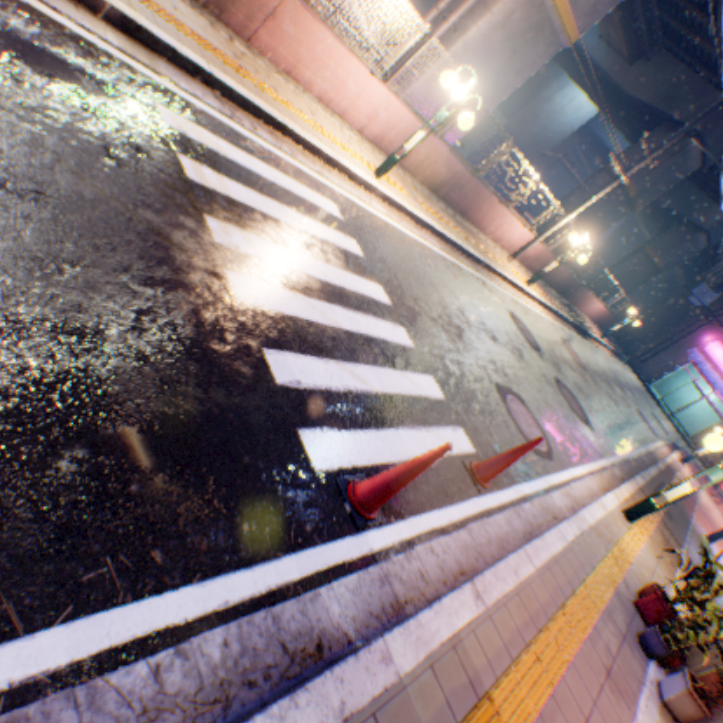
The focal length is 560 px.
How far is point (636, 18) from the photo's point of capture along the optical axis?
66.9 feet

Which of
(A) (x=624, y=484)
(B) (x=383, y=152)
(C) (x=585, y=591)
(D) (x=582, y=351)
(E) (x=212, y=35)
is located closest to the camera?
(C) (x=585, y=591)

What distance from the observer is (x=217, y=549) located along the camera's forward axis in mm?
2955

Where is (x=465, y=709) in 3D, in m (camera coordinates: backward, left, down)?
(-3.45, -0.62, 2.07)

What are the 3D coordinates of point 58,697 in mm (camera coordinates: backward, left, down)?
(-2027, 1085, 1196)

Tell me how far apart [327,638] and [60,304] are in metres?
2.38

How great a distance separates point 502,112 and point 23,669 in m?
33.8

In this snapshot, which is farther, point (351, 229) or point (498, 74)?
point (498, 74)

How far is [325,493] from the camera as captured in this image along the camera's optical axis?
396 centimetres

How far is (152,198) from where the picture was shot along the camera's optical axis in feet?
14.4

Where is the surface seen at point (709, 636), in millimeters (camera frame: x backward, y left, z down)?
(-6160, -3682, 2895)

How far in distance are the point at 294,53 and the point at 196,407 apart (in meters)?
7.85

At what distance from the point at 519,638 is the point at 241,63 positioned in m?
7.86

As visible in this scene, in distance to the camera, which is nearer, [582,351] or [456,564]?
[456,564]

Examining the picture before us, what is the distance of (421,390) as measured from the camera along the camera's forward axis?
650cm

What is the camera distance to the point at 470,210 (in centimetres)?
1604

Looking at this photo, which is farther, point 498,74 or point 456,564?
point 498,74

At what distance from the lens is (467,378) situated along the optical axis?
321 inches

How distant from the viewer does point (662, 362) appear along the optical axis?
38.6m

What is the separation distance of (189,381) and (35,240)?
3.96 ft

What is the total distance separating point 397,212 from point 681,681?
835 centimetres

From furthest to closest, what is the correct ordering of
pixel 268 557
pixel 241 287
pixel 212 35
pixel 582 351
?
pixel 582 351 > pixel 212 35 > pixel 241 287 > pixel 268 557

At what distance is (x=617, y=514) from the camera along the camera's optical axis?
946 cm
